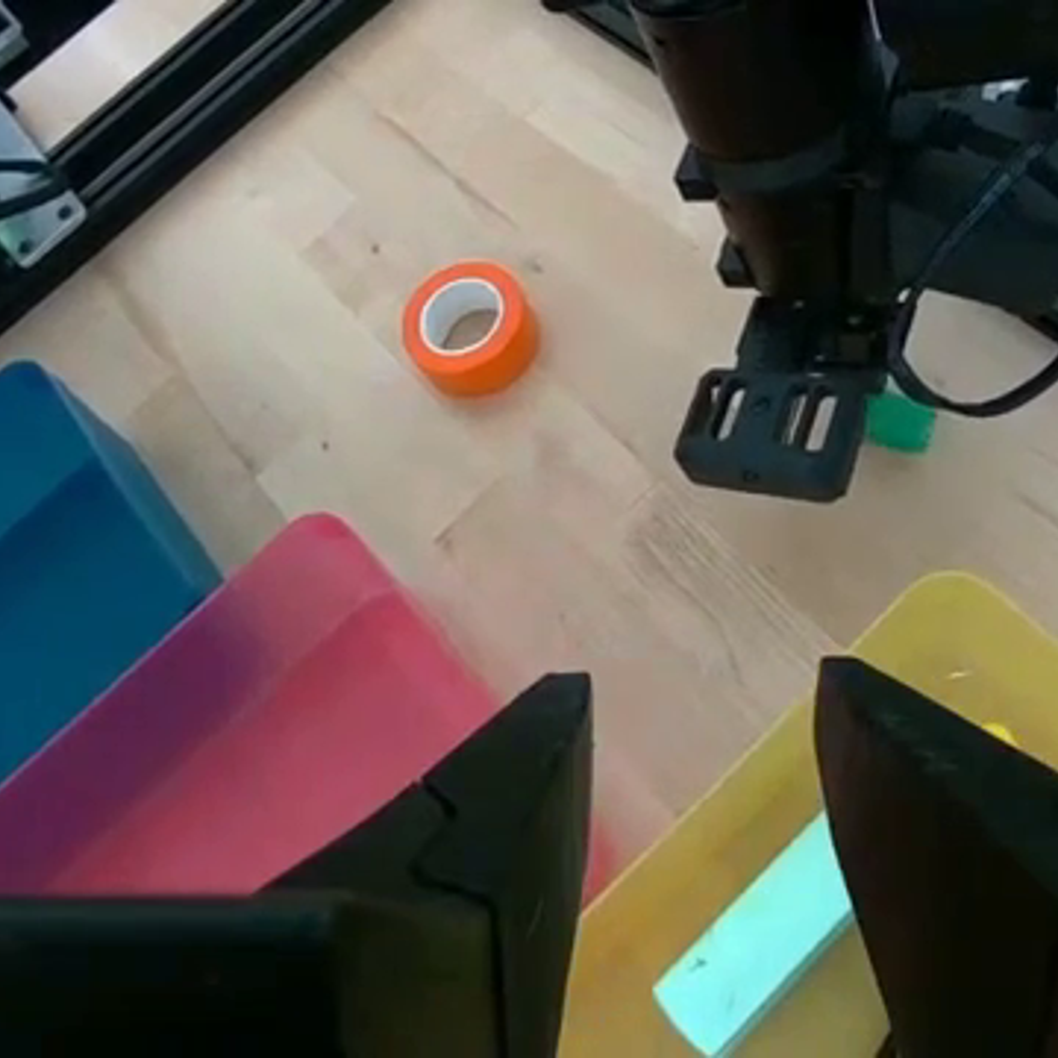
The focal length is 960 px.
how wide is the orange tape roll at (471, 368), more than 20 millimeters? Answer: yep
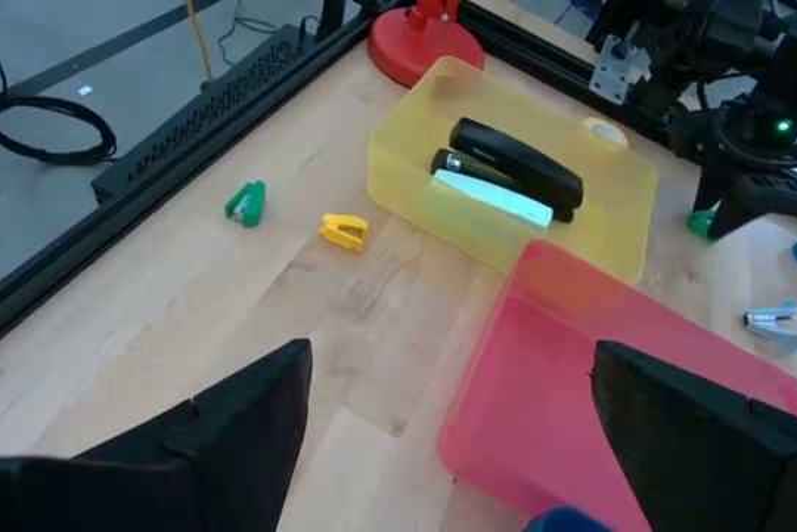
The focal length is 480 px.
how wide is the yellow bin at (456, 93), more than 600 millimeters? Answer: nope
